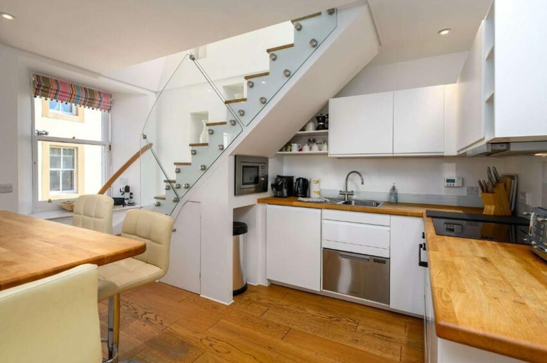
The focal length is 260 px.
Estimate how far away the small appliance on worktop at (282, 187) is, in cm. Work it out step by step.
Edge pixels: (270, 186), (293, 186)
Physical size ≈ 27.6 cm
Size in the image = 293 - 270 = 23 px
Distance from the camera = focal length × physical size / size in the image = 260 × 27.6 / 23 = 312.0 cm
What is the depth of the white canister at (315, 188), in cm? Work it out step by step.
Edge pixels: (315, 178), (315, 198)
Physical size ≈ 23.3 cm
Size in the image = 198 - 178 = 20 px
Distance from the camera = focal length × physical size / size in the image = 260 × 23.3 / 20 = 302.9 cm
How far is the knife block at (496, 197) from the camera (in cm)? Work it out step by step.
Edge pixels: (500, 182), (500, 215)
Physical size ≈ 25.5 cm
Size in the image = 215 - 182 = 33 px
Distance from the camera = focal length × physical size / size in the image = 260 × 25.5 / 33 = 200.9 cm
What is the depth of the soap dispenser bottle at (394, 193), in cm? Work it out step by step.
Edge pixels: (393, 183), (393, 203)
Physical size ≈ 21.3 cm
Size in the image = 203 - 183 = 20 px
Distance from the camera = focal length × physical size / size in the image = 260 × 21.3 / 20 = 276.9 cm
